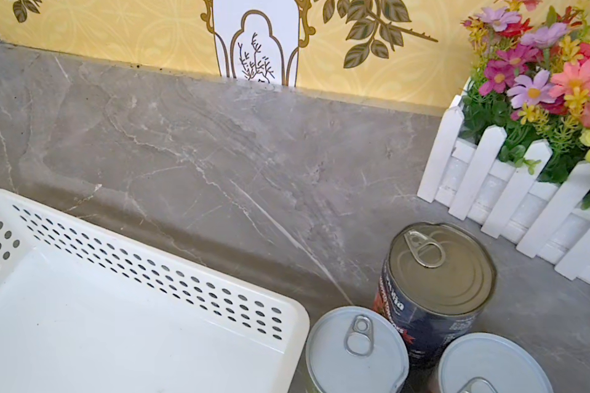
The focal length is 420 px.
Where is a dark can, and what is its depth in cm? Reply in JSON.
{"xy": [436, 288], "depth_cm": 28.7}
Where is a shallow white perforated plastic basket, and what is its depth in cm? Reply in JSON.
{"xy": [79, 334], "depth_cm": 40.1}
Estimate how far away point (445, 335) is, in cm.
29.9
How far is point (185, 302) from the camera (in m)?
0.397
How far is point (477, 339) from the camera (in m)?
0.307
